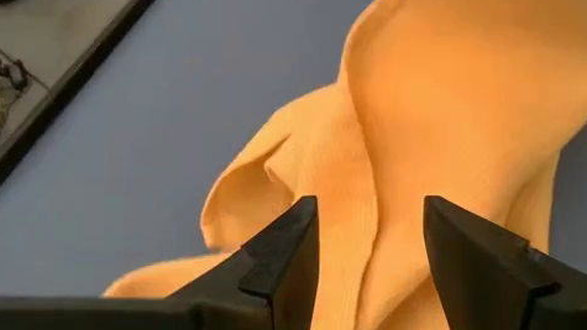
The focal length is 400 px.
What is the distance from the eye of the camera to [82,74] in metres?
0.52

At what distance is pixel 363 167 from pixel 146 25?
462 mm

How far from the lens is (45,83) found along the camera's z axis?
8.178ft

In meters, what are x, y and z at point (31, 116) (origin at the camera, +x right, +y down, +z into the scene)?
(-0.295, -0.055, 0.480)

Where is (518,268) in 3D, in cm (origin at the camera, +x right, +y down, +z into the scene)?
(3.7, 1.7, 6.3)

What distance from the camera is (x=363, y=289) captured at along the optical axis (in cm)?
18.6

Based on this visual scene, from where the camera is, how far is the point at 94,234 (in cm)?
34.7

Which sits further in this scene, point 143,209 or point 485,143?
point 143,209

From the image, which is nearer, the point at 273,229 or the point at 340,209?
the point at 273,229

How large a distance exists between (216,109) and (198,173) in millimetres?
76

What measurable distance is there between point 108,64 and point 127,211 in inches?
10.25

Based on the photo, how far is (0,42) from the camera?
10.134 ft

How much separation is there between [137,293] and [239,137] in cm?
16.6

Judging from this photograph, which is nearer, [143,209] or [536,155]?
[536,155]

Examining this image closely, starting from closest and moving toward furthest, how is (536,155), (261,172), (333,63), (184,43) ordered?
(536,155)
(261,172)
(333,63)
(184,43)

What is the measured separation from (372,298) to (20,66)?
10.168 ft

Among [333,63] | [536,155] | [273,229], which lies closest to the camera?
[273,229]

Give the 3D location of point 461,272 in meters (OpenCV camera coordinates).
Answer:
(0.035, 0.022, 0.081)

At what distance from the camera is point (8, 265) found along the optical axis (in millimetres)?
362

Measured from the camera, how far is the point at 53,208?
0.39 meters

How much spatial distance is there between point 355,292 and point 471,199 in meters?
0.07

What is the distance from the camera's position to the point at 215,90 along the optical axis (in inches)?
16.19

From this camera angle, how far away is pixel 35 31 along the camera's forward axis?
302.4 cm
